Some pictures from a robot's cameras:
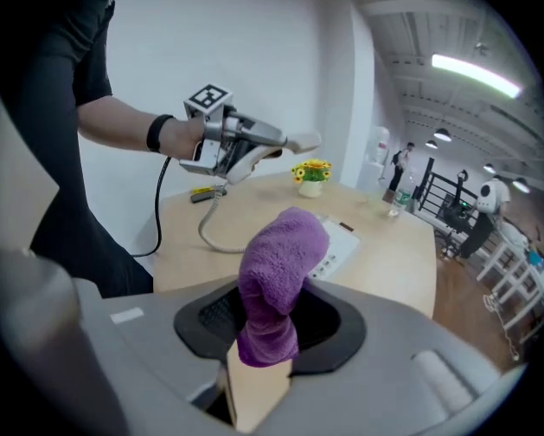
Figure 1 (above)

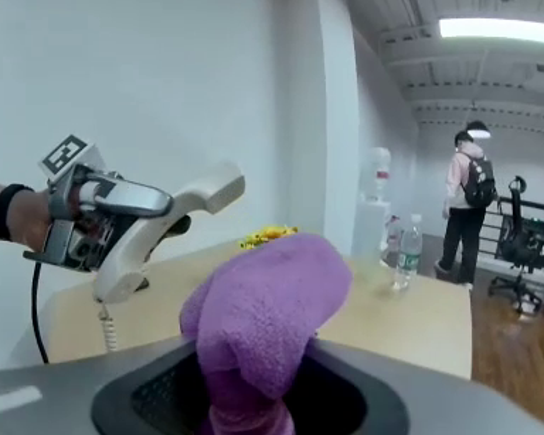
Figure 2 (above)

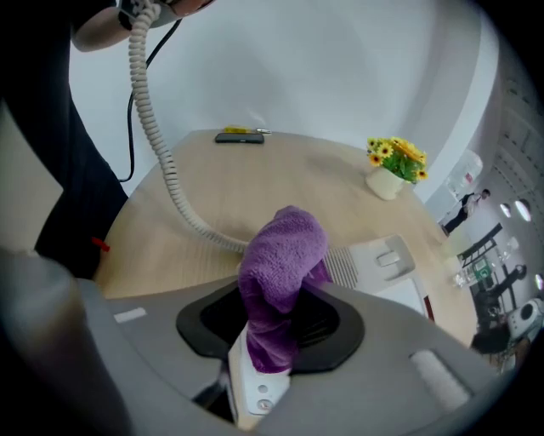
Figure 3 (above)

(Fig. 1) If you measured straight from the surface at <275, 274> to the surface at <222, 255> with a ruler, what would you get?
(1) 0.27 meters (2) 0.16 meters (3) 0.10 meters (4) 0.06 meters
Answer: 1
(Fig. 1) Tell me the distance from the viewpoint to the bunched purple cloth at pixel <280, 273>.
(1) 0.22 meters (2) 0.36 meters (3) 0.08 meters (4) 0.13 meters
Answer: 3
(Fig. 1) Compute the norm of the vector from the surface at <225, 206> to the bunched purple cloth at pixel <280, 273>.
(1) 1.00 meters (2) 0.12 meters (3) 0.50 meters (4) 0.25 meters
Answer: 3
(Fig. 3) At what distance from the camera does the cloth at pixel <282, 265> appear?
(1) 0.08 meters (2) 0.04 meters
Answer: 1
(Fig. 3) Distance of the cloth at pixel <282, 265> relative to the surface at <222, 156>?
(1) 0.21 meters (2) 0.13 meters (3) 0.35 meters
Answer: 3
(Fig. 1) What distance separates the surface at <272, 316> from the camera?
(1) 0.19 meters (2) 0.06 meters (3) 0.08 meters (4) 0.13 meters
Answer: 3
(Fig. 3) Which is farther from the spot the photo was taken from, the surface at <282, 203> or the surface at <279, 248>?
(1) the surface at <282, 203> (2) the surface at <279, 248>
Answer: 1
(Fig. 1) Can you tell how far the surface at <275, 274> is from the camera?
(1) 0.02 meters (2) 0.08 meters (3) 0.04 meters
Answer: 2
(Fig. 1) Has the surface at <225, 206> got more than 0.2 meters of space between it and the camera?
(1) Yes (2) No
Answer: 1
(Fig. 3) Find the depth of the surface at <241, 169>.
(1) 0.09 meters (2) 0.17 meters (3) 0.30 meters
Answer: 3
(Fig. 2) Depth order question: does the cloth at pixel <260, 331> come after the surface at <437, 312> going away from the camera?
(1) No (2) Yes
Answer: 1
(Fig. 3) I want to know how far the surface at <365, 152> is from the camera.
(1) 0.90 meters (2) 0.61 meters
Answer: 2
